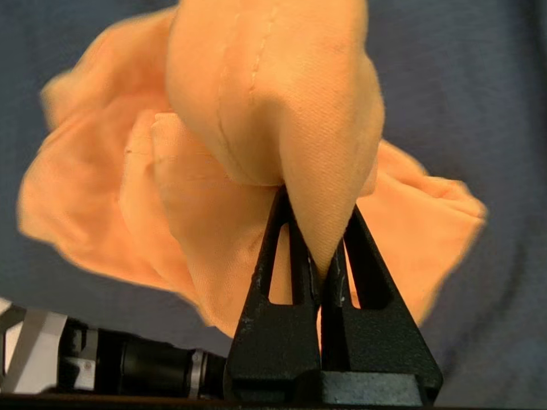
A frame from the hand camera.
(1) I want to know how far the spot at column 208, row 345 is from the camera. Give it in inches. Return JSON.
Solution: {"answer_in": 11.0}
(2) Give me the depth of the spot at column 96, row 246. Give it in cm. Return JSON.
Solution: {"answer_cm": 22.3}
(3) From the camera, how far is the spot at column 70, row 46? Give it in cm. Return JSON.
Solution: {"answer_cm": 23.0}
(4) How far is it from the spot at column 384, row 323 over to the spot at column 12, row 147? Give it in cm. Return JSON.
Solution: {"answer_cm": 26.4}
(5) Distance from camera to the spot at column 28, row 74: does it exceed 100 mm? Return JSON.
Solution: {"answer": true}
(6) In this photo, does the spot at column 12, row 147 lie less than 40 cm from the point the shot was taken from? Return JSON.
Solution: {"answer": true}
